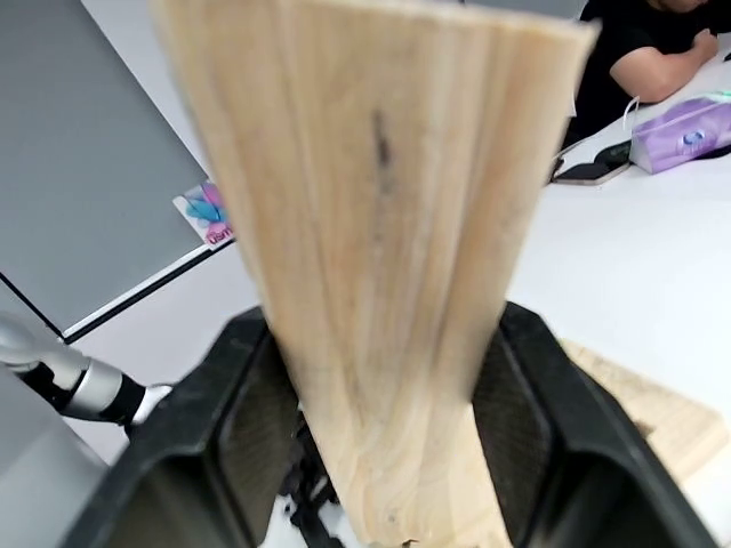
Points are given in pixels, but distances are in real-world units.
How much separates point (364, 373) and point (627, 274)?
1.434 ft

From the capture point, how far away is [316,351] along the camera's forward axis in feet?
0.221

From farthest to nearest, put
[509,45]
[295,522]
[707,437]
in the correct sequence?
[295,522], [707,437], [509,45]

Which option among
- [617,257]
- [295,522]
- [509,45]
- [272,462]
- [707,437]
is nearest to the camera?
[509,45]

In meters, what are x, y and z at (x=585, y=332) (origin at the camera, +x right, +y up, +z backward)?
(0.220, -0.044, -0.356)

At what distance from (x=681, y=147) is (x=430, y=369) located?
689 mm

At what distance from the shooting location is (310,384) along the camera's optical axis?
7.4cm

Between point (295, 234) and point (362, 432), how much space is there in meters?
0.055

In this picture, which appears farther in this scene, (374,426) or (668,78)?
(668,78)

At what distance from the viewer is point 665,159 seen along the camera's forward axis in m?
0.539

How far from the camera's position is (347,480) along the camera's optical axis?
0.106 meters

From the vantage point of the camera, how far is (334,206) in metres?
0.053

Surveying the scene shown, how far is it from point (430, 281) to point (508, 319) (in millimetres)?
22

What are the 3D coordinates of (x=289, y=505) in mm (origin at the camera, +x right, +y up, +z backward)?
(-80, -212, -343)

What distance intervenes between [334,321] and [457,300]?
22 mm

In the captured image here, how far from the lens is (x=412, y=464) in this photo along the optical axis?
0.100 m

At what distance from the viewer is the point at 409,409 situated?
0.262 feet

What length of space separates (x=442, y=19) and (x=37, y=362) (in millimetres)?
440

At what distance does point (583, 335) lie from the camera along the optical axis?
35.5cm

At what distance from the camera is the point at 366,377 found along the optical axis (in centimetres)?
7.2

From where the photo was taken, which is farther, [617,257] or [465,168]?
[617,257]

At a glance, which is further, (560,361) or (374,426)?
(374,426)

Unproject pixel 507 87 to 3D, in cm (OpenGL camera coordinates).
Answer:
(1.8, 2.7, -4.6)
